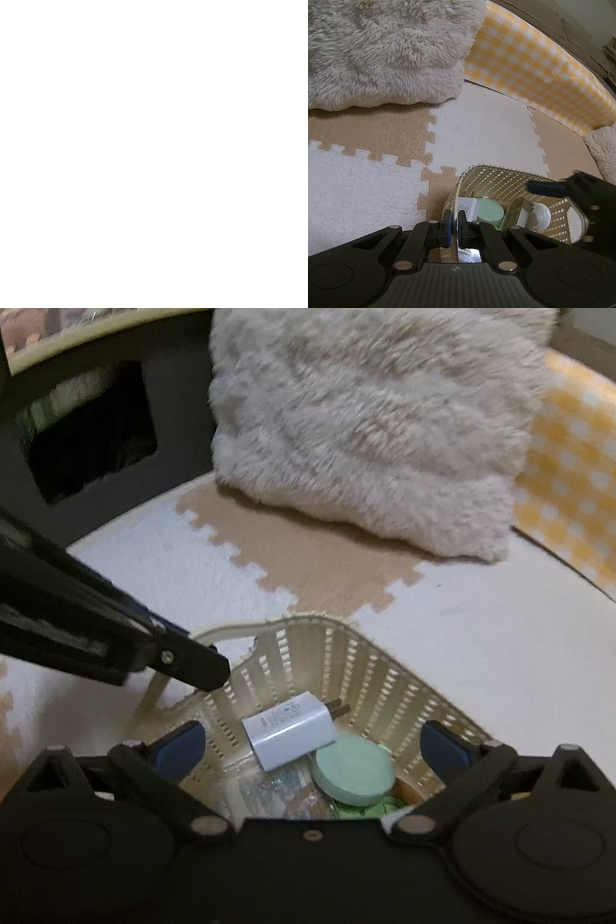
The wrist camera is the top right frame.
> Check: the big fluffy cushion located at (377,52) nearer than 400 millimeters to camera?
Yes
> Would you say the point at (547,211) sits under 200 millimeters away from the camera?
No
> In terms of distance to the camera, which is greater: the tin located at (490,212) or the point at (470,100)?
The point at (470,100)
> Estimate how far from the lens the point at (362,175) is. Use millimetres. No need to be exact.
230 millimeters
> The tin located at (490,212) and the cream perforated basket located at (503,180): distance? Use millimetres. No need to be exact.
50 millimeters
